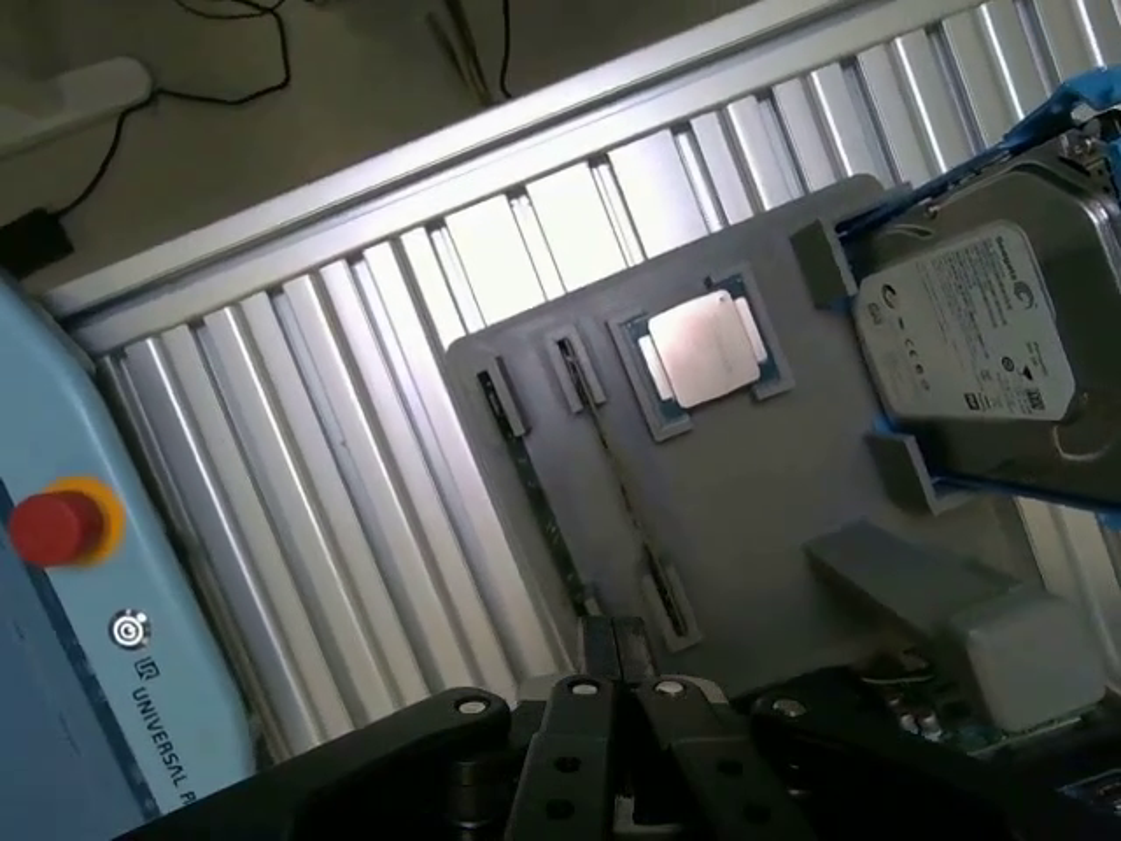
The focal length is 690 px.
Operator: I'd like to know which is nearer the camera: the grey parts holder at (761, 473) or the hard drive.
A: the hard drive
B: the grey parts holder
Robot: A
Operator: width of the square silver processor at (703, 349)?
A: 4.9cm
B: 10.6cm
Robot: A
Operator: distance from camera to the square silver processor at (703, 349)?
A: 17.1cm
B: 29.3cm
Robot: B
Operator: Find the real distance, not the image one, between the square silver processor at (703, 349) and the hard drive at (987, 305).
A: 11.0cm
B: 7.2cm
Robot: A
